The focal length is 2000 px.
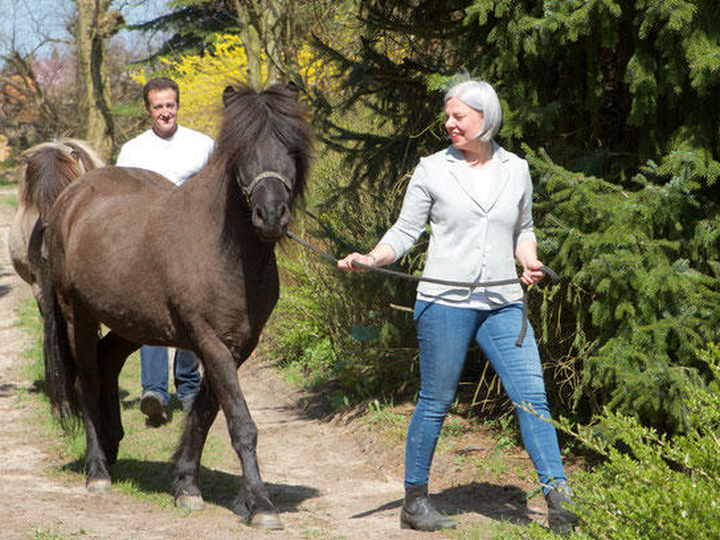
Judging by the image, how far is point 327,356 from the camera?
20.4m

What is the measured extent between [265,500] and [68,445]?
4.13 m

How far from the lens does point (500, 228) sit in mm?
9919

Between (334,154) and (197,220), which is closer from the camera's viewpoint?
(197,220)

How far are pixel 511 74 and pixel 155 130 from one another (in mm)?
3174

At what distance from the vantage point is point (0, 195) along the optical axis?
74145 millimetres

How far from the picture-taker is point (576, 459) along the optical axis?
521 inches

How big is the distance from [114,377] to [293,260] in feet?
31.3

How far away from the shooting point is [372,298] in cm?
1695

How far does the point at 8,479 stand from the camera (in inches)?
503

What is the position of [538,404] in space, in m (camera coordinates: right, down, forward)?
(0.87, 0.66, 9.80)

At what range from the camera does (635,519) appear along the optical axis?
562cm

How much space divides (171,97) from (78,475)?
3.00 m

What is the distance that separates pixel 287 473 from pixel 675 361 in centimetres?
370

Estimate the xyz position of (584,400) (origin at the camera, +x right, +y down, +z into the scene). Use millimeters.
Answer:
(1577, 917, 14017)

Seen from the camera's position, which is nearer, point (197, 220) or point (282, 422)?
point (197, 220)

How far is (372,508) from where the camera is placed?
38.8 ft

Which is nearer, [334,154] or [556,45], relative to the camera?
[556,45]

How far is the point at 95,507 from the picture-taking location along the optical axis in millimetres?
11322

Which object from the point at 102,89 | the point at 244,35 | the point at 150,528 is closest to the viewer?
the point at 150,528

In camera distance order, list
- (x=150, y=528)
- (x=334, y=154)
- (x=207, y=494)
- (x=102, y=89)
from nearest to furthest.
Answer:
(x=150, y=528), (x=207, y=494), (x=334, y=154), (x=102, y=89)

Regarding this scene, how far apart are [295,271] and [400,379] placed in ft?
16.6

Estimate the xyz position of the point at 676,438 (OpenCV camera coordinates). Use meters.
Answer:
(0.98, 0.52, 6.18)
